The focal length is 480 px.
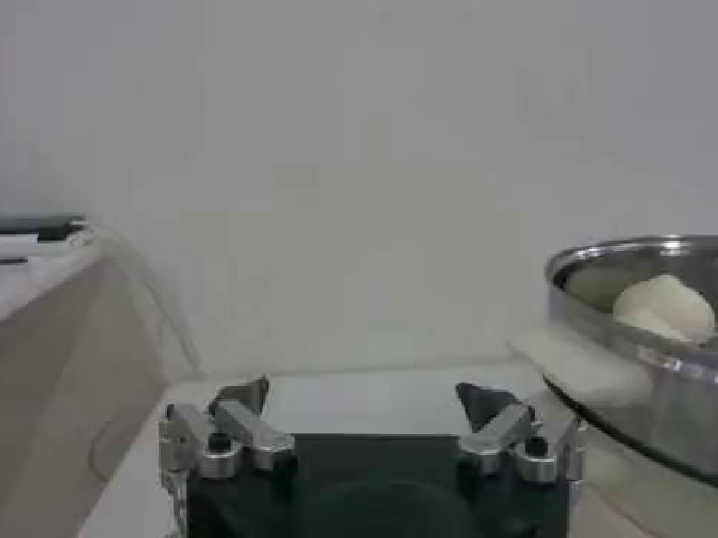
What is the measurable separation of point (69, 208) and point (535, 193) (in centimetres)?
59.4

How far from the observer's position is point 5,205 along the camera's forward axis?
0.60 m

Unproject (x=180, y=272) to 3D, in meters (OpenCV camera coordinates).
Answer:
(-0.234, 0.005, 0.626)

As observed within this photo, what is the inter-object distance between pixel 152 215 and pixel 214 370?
0.730 ft

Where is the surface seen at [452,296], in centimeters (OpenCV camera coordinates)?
(12.3, 3.6, 64.1)

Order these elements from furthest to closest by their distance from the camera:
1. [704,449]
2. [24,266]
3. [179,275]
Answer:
[179,275] > [24,266] > [704,449]

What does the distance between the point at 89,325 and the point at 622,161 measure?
0.72 m

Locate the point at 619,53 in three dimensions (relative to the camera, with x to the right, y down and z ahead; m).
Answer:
(0.308, -0.255, 0.580)

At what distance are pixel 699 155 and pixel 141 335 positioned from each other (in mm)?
759

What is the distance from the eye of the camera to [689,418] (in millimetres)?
253

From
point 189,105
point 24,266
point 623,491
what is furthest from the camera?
point 189,105

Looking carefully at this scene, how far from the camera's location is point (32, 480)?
69.4 centimetres

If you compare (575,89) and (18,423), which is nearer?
(575,89)

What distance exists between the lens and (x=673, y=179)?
620mm

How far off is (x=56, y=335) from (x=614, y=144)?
772 mm

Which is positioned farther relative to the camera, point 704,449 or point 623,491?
point 623,491

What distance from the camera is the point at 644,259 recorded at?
1.449 ft

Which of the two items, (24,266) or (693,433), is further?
(24,266)

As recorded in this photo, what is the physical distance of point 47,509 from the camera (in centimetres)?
70.6

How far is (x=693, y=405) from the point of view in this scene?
0.25 meters

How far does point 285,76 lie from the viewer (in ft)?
1.89

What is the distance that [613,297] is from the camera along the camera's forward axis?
1.440 ft

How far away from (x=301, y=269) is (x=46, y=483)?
1.672ft
